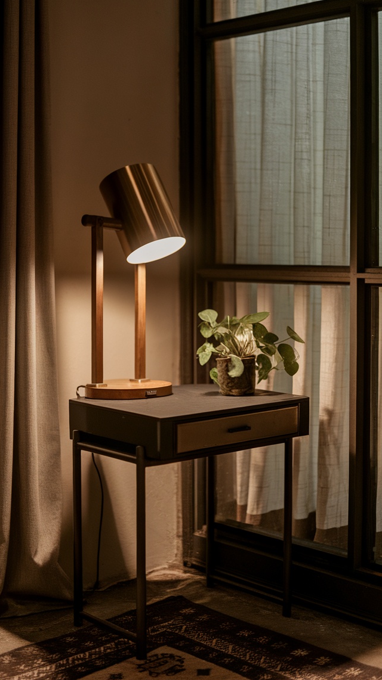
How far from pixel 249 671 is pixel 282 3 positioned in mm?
2122

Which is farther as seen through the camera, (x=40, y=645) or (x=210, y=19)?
(x=210, y=19)

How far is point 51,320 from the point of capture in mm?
2604

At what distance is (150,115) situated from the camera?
2.96 m

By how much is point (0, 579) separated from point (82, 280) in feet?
3.27

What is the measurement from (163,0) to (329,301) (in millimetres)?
1280

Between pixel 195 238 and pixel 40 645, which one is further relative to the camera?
pixel 195 238

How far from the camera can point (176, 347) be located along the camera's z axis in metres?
3.11

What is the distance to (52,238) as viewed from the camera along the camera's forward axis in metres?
2.60

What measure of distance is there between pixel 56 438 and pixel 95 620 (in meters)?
0.57

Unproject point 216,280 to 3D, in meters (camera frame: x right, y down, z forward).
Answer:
(0.09, -0.22, 3.01)

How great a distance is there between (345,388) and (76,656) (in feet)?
3.81

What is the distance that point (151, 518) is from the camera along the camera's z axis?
303 cm

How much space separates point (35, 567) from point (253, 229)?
1.37 metres

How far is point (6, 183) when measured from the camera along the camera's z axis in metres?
2.48

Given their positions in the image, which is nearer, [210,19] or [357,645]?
[357,645]

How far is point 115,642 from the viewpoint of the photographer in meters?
2.40

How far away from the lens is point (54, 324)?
8.57 feet

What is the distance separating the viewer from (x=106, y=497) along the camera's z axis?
2884mm

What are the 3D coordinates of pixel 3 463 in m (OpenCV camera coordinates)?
(-0.57, 0.38, 2.50)

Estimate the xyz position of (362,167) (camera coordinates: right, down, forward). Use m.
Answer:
(0.54, -0.54, 2.55)
